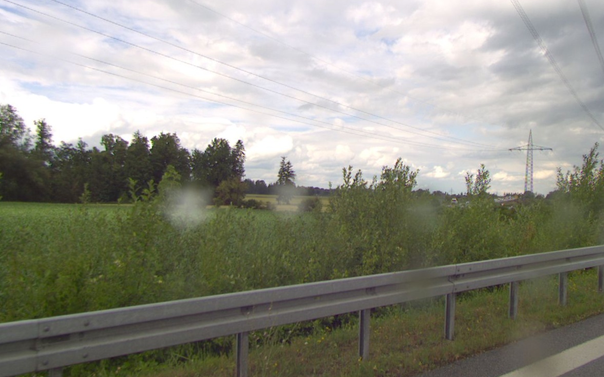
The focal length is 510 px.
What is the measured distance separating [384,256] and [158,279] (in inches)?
152

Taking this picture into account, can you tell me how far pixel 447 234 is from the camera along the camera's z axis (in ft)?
30.4

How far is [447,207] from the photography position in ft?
32.3

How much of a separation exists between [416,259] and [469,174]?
6.40 m

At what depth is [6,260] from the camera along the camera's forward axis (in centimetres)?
526

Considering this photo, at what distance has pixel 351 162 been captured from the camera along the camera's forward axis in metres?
9.70

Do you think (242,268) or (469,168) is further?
(469,168)

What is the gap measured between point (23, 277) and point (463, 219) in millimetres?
7295

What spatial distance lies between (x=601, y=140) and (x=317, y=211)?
12.3m

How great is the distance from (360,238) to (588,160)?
14315mm

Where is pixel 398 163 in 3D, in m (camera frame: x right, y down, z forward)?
(2.49, -0.60, 13.02)

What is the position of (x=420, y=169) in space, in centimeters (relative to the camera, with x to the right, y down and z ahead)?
(295, -44, 1256)

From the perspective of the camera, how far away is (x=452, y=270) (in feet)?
28.2

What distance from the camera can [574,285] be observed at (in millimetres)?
8391

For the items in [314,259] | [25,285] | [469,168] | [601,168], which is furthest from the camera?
[601,168]

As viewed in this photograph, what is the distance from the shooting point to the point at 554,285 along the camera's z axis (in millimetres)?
8436

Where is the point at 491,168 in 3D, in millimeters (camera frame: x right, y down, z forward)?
(5486, -547, 14644)

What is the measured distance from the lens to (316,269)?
7.01m

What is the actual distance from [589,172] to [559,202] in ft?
6.49

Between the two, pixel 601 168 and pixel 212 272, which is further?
pixel 601 168

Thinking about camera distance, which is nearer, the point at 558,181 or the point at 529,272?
the point at 529,272

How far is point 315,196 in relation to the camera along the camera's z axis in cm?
1276

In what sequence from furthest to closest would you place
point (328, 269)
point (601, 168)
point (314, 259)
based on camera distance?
point (601, 168), point (328, 269), point (314, 259)
